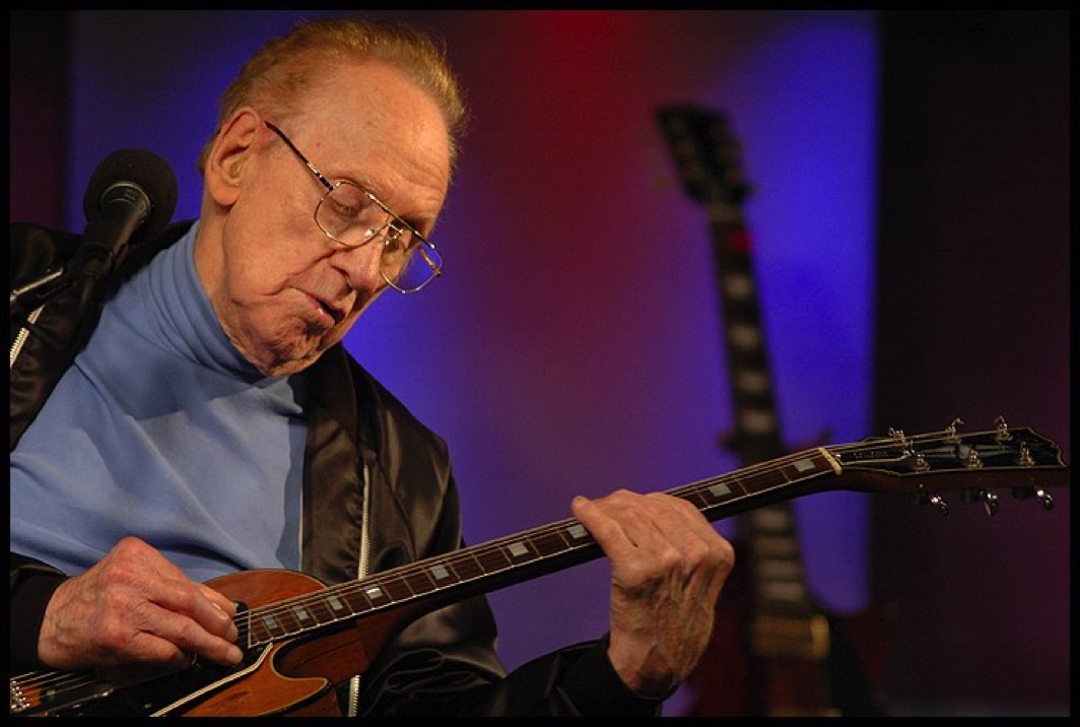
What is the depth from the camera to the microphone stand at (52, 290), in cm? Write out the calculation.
Opposite edges: (95, 270), (10, 358)
Real size across the line of sight ≈ 8.6 cm
Apparent size = √((95 − 10)² + (358 − 270)²) = 122 px
Focal length ≈ 3930 px
Distance = focal length × real size ÷ apparent size = 3930 × 8.6 ÷ 122 = 277.0 cm
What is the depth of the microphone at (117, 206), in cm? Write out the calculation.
Opposite edges: (112, 151), (112, 270)
Real size across the line of sight ≈ 8.8 cm
Apparent size = 270 − 151 = 119 px
Distance = focal length × real size ÷ apparent size = 3930 × 8.8 ÷ 119 = 290.6 cm
